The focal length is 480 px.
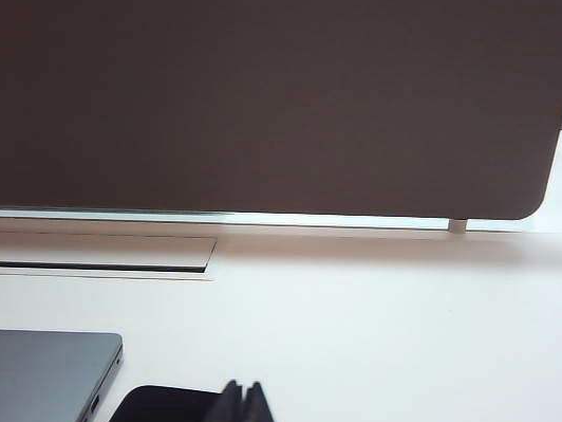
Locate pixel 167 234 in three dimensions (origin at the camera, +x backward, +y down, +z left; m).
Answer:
(-0.625, 0.030, 0.147)

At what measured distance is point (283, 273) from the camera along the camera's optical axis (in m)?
0.532

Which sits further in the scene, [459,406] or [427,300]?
[427,300]

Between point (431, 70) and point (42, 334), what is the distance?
0.472 m

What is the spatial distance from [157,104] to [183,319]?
0.271 m

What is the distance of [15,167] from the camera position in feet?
2.045

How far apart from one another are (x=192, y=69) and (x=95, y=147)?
16.2 centimetres

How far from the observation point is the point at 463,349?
41.0cm

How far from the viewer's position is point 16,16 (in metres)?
0.543

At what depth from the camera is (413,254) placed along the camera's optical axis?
0.584 m

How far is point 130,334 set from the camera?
42.1 cm

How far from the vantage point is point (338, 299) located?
48.1 cm

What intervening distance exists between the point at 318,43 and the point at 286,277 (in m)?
0.263

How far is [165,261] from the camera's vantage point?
21.69 inches

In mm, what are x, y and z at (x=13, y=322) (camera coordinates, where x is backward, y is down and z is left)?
(-437, 99, 240)

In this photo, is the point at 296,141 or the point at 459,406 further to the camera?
the point at 296,141

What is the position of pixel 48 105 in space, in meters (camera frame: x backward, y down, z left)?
(-0.586, -0.126, 0.279)

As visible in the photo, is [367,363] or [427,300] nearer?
[367,363]

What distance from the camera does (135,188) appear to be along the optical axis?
0.631 m

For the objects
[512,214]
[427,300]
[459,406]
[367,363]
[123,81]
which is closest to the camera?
[459,406]

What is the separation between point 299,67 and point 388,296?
0.903 feet

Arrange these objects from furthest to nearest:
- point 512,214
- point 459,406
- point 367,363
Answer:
point 512,214, point 367,363, point 459,406
